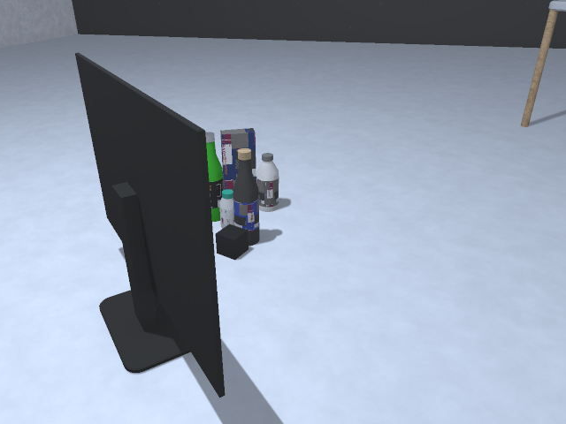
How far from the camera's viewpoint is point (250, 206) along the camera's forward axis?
3.463 feet

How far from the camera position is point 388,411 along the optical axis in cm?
69.9

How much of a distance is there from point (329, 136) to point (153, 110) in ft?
4.42

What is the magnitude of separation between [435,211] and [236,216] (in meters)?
0.55

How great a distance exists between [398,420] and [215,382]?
11.08 inches

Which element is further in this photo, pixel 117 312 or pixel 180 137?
pixel 117 312

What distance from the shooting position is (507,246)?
1116 mm

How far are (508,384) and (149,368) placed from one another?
574 mm

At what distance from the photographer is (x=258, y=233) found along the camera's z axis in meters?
1.11

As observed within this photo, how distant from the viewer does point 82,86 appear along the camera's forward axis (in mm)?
882

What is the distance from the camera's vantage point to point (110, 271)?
3.287 feet

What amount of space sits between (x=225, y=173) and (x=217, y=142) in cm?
47.8

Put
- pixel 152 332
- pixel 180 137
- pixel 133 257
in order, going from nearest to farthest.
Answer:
pixel 180 137 → pixel 133 257 → pixel 152 332

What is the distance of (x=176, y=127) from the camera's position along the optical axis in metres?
0.48

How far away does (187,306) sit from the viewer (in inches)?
24.45

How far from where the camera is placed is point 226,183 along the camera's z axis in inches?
52.57

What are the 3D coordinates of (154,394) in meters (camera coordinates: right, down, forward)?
(-0.202, 0.286, 0.712)

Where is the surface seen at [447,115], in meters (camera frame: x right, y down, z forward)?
(0.715, -0.425, 2.076)

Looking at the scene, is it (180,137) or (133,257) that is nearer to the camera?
(180,137)

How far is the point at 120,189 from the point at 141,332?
27.2 centimetres

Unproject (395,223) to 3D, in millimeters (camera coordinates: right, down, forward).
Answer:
(288, 28, 1210)

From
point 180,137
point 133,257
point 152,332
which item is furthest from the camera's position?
point 152,332
